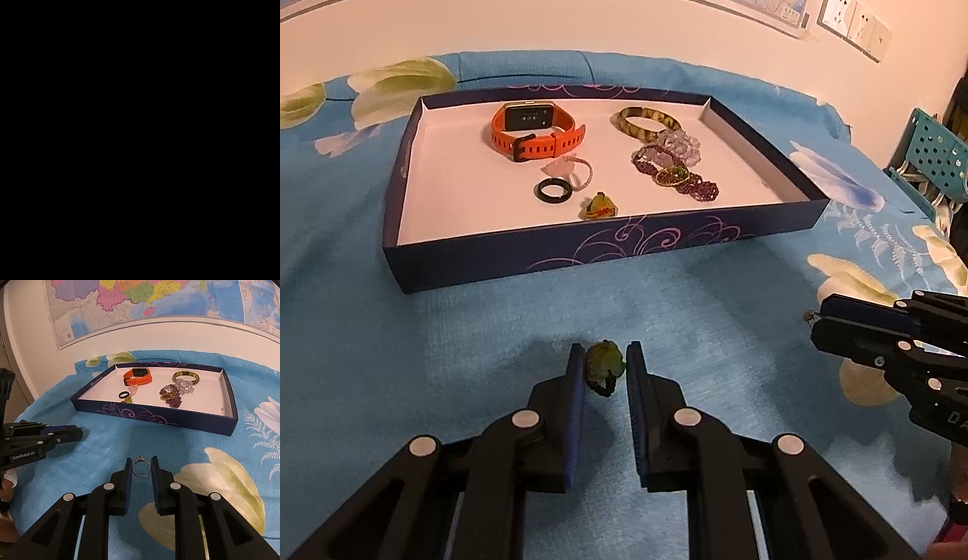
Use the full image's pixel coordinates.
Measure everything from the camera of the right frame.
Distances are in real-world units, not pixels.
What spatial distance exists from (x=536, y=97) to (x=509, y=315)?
214mm

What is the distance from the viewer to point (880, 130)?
62.9cm

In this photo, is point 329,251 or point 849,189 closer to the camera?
point 329,251

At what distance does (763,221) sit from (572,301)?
0.137 metres

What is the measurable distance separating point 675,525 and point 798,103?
59.5 centimetres

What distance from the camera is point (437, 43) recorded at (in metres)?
0.250

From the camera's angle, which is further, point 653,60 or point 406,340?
point 653,60

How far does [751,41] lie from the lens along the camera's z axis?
0.373 meters

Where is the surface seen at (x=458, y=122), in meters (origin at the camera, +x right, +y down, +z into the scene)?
(-0.142, -0.135, 0.243)

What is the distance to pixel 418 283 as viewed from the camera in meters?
0.140

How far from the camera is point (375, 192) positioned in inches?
6.89

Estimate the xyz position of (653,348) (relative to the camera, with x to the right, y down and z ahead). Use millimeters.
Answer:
(14, 31, 155)

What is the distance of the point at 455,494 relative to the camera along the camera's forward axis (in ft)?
0.210

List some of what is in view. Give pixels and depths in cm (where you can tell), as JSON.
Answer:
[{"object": "dark blue tray", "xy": [601, 251], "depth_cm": 17.3}, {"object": "tortoiseshell bangle", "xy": [647, 121]}, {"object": "yellow-green ring", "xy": [598, 204]}, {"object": "black ring", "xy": [553, 190]}, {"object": "orange watch", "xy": [536, 131]}, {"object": "teal chair", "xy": [941, 157]}]

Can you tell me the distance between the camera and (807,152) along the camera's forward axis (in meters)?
0.372

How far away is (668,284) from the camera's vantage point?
181 millimetres

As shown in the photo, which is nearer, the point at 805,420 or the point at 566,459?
the point at 566,459
